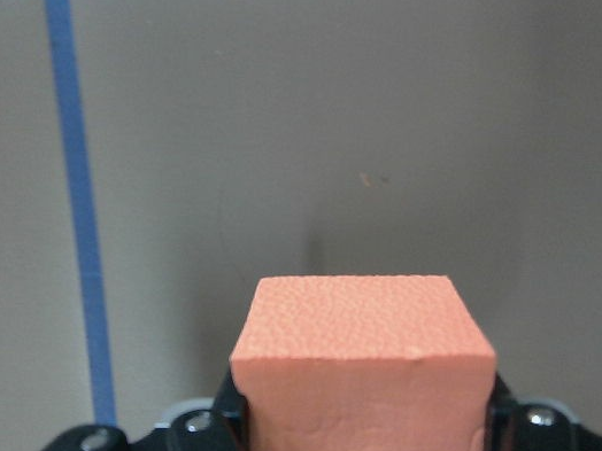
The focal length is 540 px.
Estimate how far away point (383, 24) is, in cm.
19.6
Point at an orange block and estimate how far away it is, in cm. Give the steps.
Pixel: (363, 374)
Opposite edges: (246, 397), (487, 397)
Apparent size = 487 - 246 = 241 px
Actual size: about 5.4 cm
Depth = focal length * actual size / apparent size = 540 * 5.4 / 241 = 12.1 cm
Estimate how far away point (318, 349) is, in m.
0.123
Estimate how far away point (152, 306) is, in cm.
21.8
